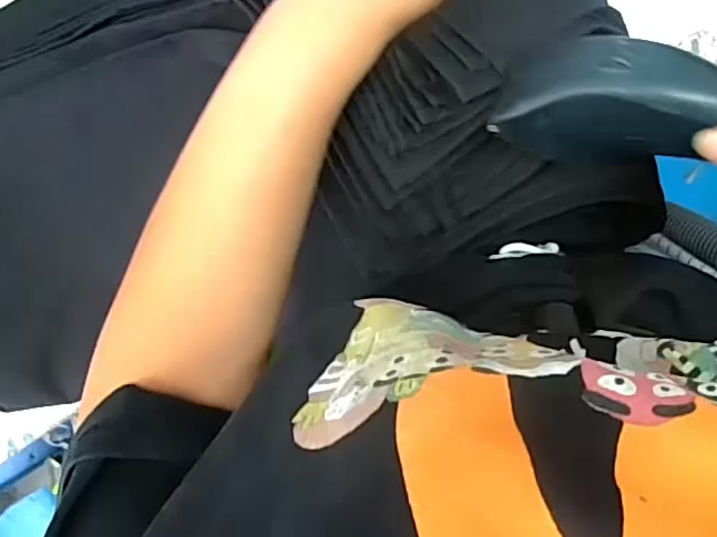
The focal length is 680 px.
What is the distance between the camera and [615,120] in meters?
0.278

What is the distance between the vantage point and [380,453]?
0.173 m

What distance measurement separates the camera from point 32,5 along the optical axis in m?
0.423

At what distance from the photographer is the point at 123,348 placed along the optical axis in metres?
0.287

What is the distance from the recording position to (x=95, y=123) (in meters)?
0.407

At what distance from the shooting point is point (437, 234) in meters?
0.356

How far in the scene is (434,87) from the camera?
337 mm

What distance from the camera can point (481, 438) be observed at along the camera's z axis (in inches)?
6.40

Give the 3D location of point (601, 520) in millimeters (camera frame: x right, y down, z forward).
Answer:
(56, 60, 146)

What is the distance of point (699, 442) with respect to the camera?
0.516 feet
